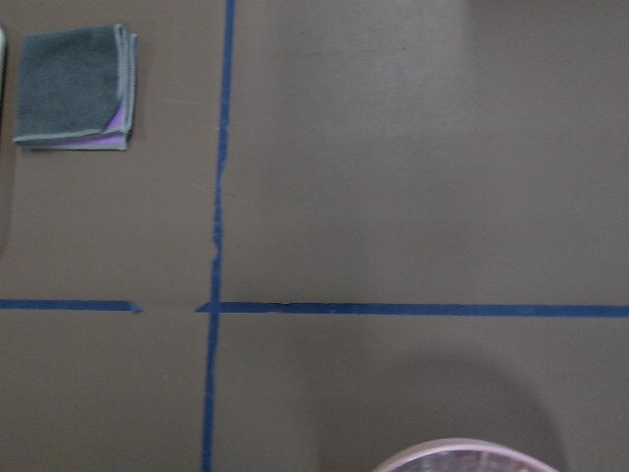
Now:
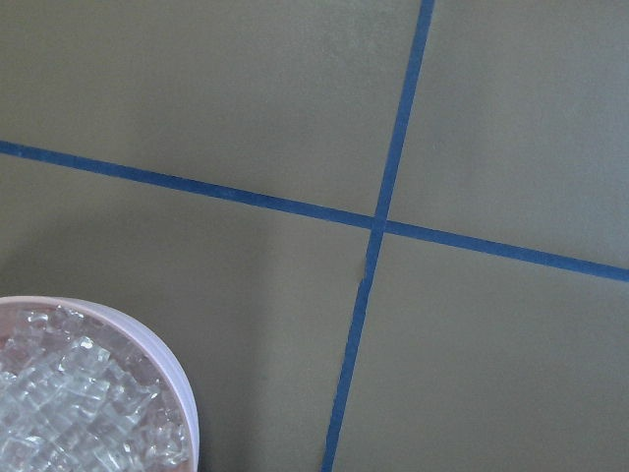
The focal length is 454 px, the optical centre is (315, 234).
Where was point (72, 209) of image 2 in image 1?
[391, 351]
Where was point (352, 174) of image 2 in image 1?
out of view
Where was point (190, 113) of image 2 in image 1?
[478, 247]
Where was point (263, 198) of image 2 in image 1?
[564, 308]
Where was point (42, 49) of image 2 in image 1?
[340, 220]
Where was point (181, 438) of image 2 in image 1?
out of view
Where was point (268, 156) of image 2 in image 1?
[559, 270]
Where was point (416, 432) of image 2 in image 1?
out of view
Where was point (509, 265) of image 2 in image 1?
out of view
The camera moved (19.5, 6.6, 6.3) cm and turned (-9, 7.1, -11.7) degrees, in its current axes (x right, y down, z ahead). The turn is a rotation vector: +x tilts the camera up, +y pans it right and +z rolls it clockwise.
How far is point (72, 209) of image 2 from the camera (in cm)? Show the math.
Match in image 1: (391, 351)
Lens distortion: small
Corrected for the turn = (391, 351) rotated by (9, -7.1, 11.7) degrees = (316, 284)
Parallax in x = 316 - 72 = 244 px
Pixels from centre = 316 - 315 = 1 px
Depth = (focal length × move right - pixels from centre × move ahead) / parallax = (454 × 19.5 - 1 × 6.3) / 244 = (8853 - 6.3) / 244 = 8846.7 / 244 = 36.3 cm
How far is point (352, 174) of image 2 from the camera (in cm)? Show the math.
Match in image 1: out of view, so can't triangulate
Depth by eye ≈ 35.9 cm
